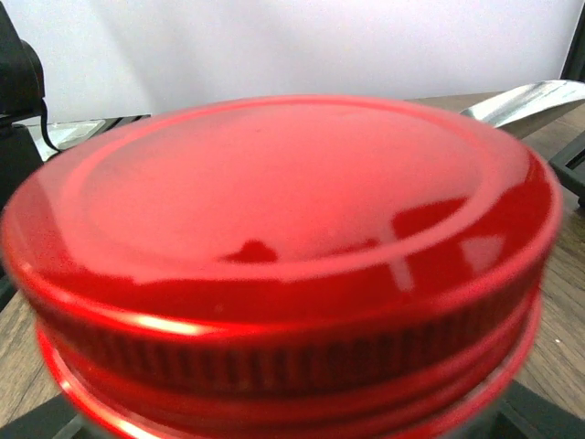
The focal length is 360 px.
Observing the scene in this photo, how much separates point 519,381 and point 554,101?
25.9cm

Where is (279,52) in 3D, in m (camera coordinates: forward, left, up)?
(0.550, 0.018, 0.258)

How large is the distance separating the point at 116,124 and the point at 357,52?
1.279ft

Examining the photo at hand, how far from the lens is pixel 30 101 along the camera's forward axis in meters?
0.26

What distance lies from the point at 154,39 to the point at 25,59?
0.31m

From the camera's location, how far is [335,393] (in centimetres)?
3.5

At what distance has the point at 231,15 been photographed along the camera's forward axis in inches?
20.31

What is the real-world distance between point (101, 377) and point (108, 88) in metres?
0.61

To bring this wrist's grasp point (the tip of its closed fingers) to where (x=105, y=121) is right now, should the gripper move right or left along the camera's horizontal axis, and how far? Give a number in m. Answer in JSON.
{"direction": "left", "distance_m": 0.292}

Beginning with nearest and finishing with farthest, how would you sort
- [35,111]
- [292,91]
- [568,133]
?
[35,111], [568,133], [292,91]

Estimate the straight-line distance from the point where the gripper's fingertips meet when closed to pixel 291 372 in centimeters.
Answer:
6.5

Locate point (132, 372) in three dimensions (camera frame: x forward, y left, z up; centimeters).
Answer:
(3.5, 1.6, -1.5)

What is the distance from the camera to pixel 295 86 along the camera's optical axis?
577 mm

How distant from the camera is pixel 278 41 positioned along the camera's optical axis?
541mm

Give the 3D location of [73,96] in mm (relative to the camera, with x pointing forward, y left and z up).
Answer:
(546, 336, 190)

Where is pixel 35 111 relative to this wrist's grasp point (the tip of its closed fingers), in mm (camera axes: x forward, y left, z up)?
(178, 200, 118)

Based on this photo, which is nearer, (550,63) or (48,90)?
(48,90)

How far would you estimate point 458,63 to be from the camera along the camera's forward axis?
0.59 meters

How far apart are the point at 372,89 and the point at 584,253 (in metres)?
0.45

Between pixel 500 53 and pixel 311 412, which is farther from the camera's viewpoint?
pixel 500 53

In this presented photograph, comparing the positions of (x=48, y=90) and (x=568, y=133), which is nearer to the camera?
(x=568, y=133)

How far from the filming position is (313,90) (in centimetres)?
58.3

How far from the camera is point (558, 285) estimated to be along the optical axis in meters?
0.19

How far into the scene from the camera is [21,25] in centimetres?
49.2

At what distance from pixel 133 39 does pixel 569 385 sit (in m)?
0.61

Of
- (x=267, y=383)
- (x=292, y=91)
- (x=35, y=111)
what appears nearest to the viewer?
(x=267, y=383)

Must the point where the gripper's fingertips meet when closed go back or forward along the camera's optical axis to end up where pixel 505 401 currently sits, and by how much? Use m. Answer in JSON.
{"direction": "back", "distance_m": 0.039}
